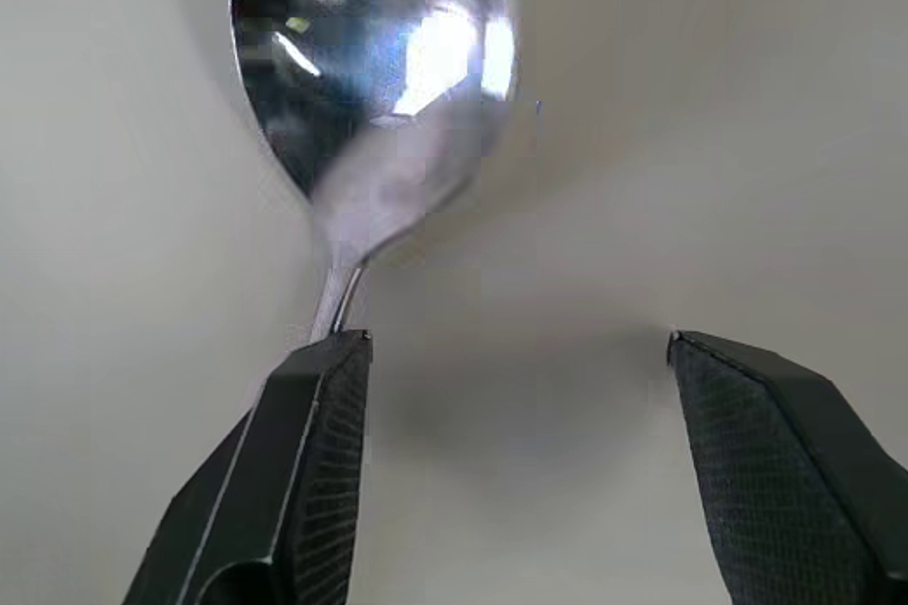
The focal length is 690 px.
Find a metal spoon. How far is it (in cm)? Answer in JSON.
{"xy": [365, 44], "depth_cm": 9.2}
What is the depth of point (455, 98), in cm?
9.0
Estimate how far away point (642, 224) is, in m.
0.10
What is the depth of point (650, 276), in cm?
10.5
